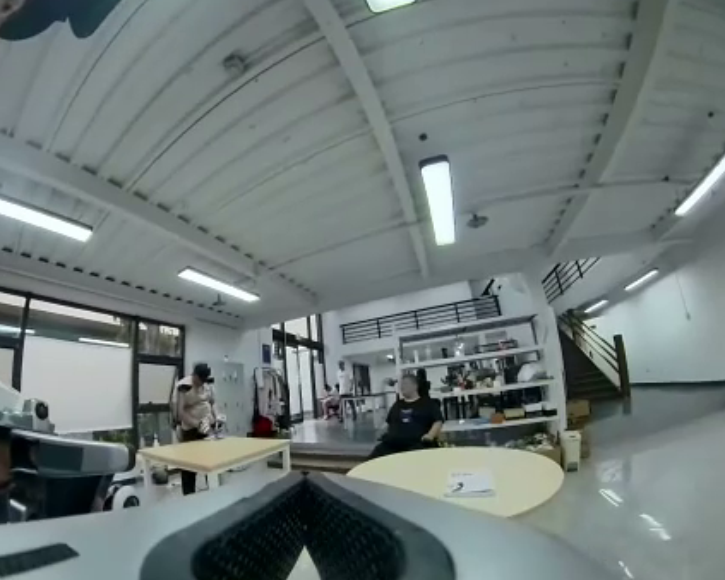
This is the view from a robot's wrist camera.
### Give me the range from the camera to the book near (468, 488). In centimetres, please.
77.1 cm

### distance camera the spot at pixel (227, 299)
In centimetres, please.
392.9 cm

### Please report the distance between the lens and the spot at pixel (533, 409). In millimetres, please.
2583 mm

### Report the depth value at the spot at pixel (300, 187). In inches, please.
84.2 in

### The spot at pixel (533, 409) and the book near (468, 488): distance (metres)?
2.478 m

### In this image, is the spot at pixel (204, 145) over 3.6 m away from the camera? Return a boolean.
false

